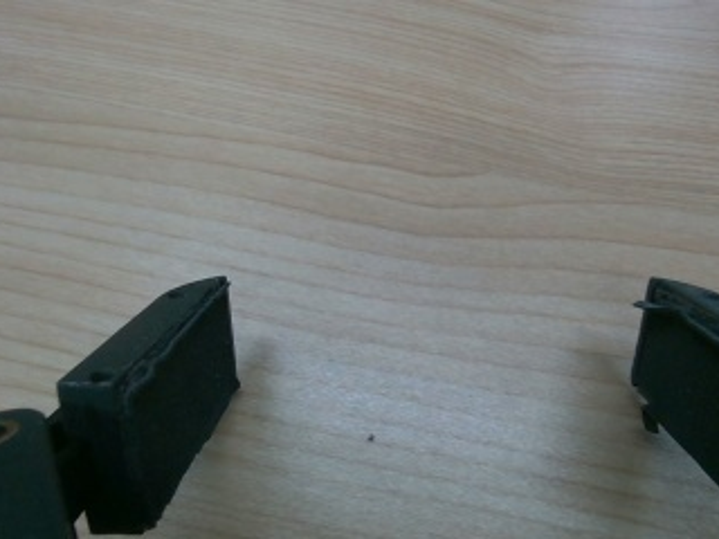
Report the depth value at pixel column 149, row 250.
approx. 120 millimetres
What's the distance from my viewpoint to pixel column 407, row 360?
approx. 104 millimetres
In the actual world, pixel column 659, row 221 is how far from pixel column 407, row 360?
approx. 73 millimetres
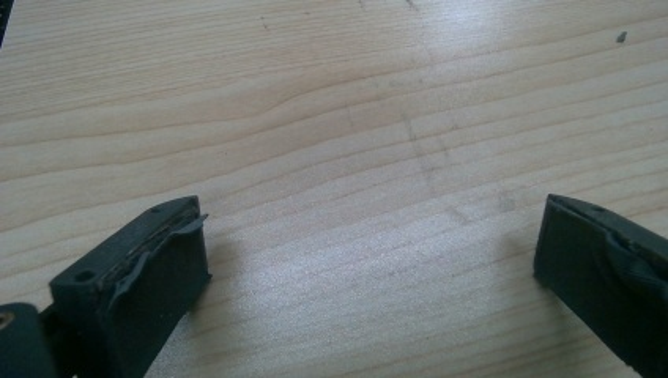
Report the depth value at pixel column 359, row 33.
approx. 139 millimetres
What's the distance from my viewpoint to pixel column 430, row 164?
approx. 112 millimetres
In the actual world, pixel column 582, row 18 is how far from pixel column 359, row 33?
approx. 94 millimetres
